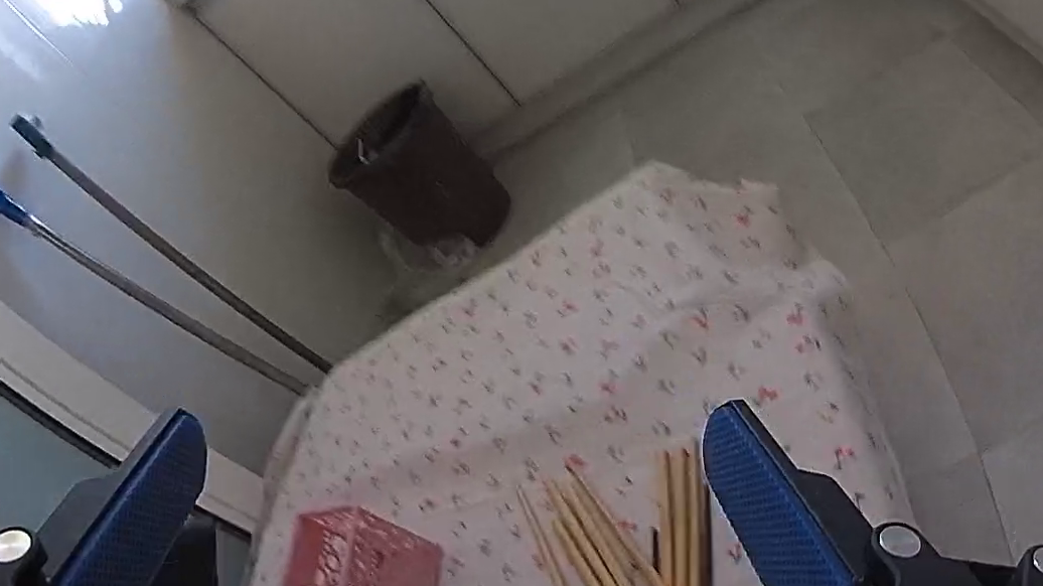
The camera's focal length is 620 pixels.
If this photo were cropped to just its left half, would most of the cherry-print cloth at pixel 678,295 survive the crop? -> no
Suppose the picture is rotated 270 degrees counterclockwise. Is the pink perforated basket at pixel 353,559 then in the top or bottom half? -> top
